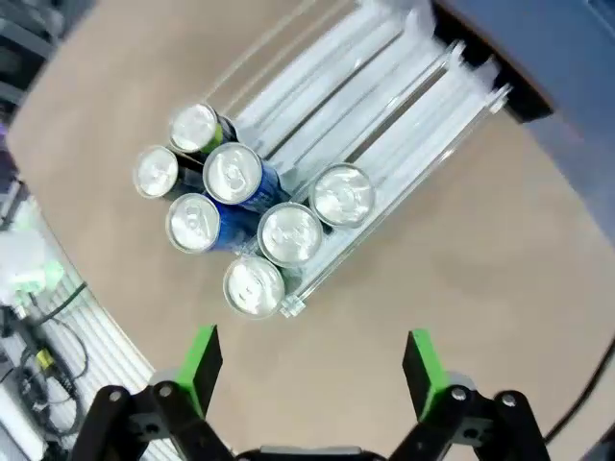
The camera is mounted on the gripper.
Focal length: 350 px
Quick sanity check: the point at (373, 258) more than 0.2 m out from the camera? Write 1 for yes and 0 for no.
1

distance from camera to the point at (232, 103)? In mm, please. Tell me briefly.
Along the camera's viewing axis, the point at (232, 103) is 426 mm out.

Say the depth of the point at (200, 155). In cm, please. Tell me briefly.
The point at (200, 155) has a depth from the camera of 31.4 cm.

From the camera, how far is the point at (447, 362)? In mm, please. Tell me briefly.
The point at (447, 362) has a depth from the camera of 396 mm.

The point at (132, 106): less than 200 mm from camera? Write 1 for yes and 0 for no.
0

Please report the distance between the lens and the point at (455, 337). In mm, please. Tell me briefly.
The point at (455, 337) is at a depth of 394 mm.

